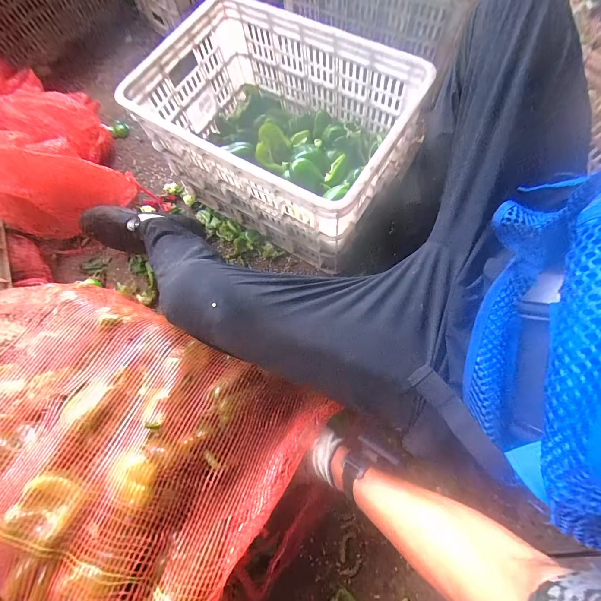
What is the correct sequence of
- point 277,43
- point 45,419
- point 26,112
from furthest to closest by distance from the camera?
1. point 26,112
2. point 277,43
3. point 45,419

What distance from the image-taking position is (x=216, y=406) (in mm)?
464

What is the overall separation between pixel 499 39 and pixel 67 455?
81.4 cm

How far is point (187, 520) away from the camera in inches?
15.53

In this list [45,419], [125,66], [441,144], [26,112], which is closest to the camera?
[45,419]

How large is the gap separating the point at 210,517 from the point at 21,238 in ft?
2.714

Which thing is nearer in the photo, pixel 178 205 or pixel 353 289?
pixel 353 289

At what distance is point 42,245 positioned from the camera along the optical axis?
79.6 centimetres

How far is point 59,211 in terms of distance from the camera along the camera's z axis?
29.42 inches

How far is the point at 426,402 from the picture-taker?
0.362 metres

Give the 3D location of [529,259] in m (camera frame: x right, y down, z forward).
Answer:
(0.255, -0.046, 0.321)

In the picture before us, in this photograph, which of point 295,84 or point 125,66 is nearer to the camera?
point 295,84

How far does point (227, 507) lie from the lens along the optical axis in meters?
0.408

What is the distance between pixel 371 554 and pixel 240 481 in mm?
347

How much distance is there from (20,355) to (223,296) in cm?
38.1

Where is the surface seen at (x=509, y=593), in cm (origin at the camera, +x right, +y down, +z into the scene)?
(17.6, 24.6, 25.1)

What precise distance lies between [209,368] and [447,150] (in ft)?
1.756

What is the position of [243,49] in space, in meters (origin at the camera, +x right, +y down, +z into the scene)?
(-0.125, -0.554, 0.645)

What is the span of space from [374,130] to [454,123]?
10.05 inches

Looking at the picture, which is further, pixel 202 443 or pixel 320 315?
pixel 202 443

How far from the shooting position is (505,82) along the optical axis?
0.391 metres

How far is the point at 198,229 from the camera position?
2.455 feet

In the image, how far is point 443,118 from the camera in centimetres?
48.9
